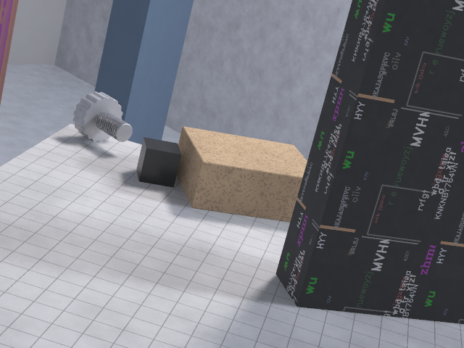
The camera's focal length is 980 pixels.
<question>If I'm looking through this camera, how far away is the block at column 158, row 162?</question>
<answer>91.0 centimetres</answer>
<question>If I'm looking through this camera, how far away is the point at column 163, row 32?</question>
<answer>219.1 centimetres</answer>
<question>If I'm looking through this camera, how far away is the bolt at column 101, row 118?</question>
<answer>97.9 centimetres</answer>
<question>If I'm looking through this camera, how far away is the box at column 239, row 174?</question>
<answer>87.9 centimetres</answer>
